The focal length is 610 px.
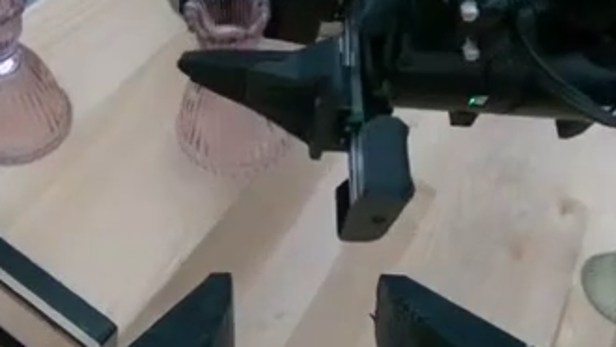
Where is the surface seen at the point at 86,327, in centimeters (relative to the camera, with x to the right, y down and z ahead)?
(-9.7, 6.8, 25.4)

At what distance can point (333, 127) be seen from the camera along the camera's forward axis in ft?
0.871

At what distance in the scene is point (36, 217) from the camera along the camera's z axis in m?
0.310

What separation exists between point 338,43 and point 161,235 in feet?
0.472

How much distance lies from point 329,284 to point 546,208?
0.243 m

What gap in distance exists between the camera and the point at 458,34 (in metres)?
0.250

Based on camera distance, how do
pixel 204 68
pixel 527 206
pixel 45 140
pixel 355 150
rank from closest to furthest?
pixel 355 150, pixel 204 68, pixel 45 140, pixel 527 206

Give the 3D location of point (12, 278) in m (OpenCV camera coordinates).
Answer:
(-0.134, 0.048, 0.259)

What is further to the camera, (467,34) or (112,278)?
(112,278)

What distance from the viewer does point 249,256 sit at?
0.494 meters

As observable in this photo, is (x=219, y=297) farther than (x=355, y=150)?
No

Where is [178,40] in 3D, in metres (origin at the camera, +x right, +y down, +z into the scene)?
(-0.089, -0.091, 0.408)

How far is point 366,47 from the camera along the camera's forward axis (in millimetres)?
267

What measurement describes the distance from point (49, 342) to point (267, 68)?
280mm

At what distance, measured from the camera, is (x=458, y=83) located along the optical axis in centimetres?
27.3

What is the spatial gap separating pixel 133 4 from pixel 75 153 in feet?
0.435

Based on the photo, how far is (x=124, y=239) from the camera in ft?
1.039

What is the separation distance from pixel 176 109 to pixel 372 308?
0.236m

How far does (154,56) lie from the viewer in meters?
0.394

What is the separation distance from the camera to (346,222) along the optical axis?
251mm

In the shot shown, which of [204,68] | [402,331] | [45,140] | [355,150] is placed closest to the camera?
[402,331]

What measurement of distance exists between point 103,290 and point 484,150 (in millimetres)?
441

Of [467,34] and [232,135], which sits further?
[232,135]
